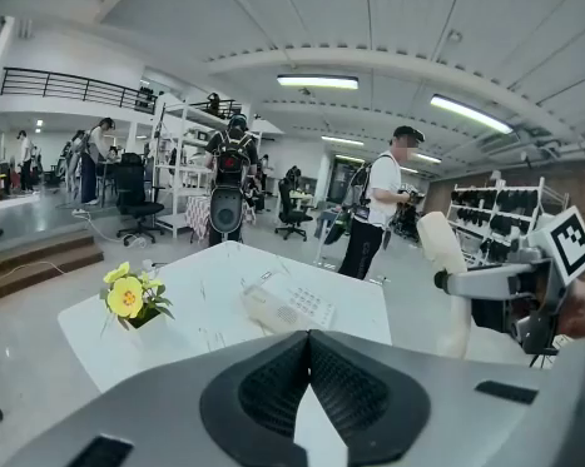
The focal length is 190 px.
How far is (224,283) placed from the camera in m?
0.55

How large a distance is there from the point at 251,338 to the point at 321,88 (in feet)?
13.45

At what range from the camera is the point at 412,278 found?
2.61 meters

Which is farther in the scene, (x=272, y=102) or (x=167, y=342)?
(x=272, y=102)

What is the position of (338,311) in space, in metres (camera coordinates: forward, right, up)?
(0.500, 0.130, -0.222)

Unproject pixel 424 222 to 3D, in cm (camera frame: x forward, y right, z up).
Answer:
(19.8, 15.8, 1.5)

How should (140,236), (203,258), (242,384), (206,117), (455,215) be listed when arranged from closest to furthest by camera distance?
1. (242,384)
2. (203,258)
3. (140,236)
4. (206,117)
5. (455,215)

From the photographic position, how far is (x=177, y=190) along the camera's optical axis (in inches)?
94.78

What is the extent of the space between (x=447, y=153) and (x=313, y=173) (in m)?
3.79

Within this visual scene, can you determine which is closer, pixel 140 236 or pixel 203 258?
pixel 203 258

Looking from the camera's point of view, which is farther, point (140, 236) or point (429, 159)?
point (429, 159)

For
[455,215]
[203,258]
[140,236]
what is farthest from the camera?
[455,215]

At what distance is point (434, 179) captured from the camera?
4465mm

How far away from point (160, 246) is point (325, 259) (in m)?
2.27

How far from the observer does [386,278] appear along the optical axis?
8.165 feet

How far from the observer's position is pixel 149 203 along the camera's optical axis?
2306 mm

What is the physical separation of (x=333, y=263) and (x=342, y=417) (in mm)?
2730

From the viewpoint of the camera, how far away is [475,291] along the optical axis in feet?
0.46

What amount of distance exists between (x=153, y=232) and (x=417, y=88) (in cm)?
454.9

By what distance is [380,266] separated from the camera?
114.77 inches

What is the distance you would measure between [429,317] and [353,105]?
4.11m

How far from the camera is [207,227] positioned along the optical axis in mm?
2049

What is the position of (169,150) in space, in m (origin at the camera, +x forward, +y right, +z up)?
(2.567, -1.902, 1.283)
